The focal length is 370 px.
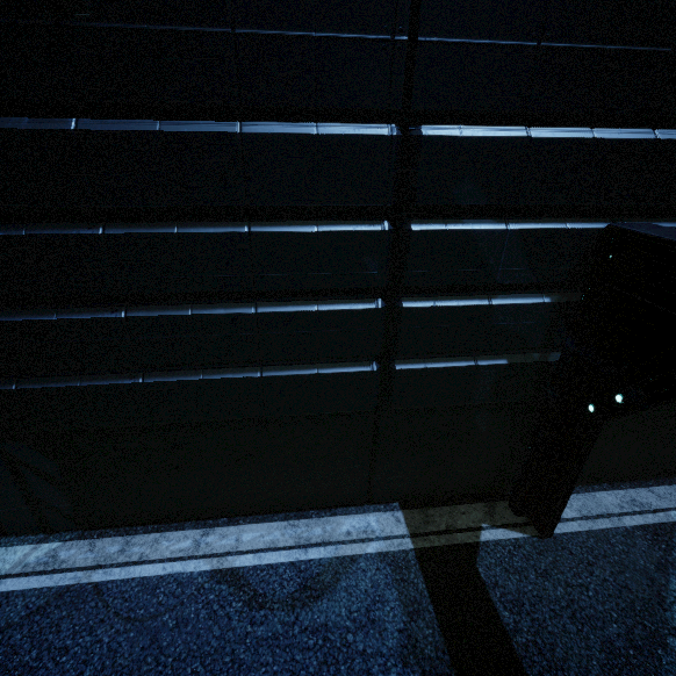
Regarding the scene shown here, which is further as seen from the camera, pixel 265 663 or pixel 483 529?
pixel 483 529

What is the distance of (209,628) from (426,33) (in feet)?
24.3

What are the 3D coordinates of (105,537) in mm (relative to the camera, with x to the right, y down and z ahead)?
(-3831, 3277, 5979)

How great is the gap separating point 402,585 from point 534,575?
205 centimetres

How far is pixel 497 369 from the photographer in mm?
5381

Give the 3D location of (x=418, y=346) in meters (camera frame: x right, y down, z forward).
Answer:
(1.08, 0.12, 5.02)

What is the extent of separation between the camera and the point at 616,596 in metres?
5.49

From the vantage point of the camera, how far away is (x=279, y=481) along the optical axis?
6123 mm

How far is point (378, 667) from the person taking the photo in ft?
15.2

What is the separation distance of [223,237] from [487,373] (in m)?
3.98

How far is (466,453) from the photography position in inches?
252

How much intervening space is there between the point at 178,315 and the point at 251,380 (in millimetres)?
1243

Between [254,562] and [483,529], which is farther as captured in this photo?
[483,529]

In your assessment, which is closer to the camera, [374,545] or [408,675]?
[408,675]

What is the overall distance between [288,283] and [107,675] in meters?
5.25

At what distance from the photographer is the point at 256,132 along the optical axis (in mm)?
3611

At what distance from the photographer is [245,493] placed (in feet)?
20.2

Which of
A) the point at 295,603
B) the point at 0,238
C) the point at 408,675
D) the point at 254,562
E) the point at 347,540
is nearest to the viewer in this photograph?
the point at 0,238

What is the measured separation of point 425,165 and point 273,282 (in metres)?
2.08

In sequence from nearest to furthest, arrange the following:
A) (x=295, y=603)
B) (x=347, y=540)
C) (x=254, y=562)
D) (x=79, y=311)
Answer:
(x=79, y=311) < (x=295, y=603) < (x=254, y=562) < (x=347, y=540)

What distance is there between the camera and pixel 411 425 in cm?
594

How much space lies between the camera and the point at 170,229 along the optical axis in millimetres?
3923

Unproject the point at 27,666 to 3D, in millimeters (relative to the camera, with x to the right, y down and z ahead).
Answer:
(-3848, 4064, 4465)
